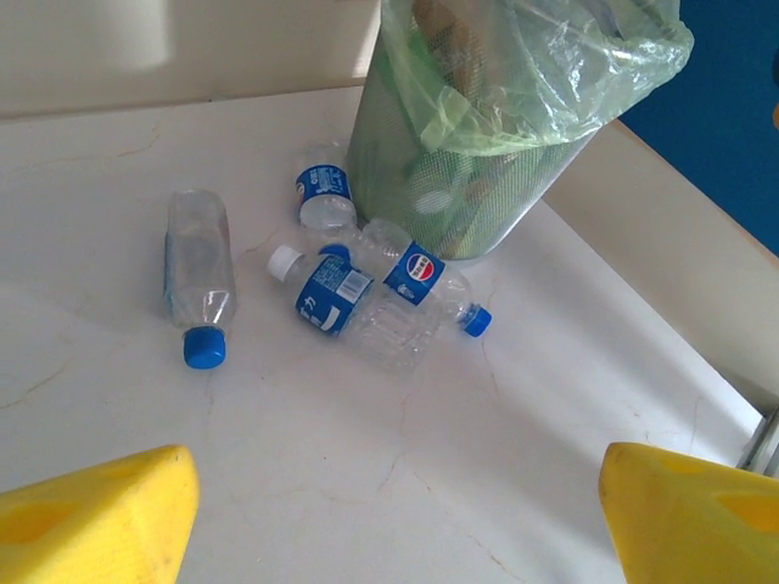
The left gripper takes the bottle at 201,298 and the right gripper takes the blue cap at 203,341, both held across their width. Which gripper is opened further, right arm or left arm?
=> Left arm
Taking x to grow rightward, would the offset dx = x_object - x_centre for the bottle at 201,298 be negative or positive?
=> Negative
